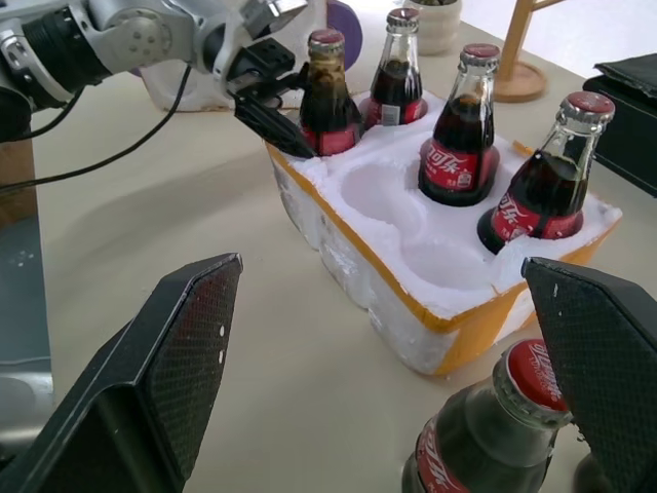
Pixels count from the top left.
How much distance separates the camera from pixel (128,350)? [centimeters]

6.1 centimeters or so.

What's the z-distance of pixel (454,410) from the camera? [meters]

0.177 meters or so.

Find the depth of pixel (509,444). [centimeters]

Its depth is about 14.9 centimeters.

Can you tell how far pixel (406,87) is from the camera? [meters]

0.368 meters.

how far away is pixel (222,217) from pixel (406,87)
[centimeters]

About 22.8 centimeters apart.

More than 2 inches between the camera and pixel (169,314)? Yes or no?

yes

